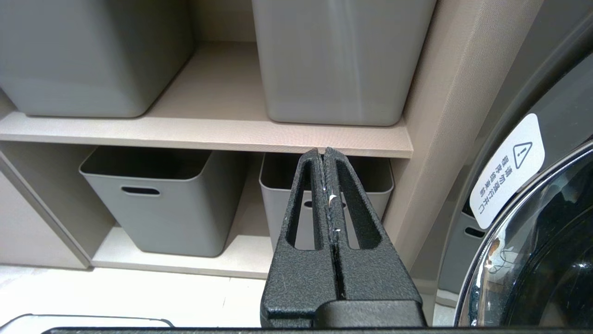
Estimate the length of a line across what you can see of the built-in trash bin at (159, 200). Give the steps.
Actual size ≈ 33.6 cm
Endpoints: (101, 198), (237, 204)
Size in the image = √((237 − 101)² + (204 − 198)²) = 136 px
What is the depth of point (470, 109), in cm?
36.8
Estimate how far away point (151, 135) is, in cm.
50.5
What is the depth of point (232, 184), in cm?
82.2
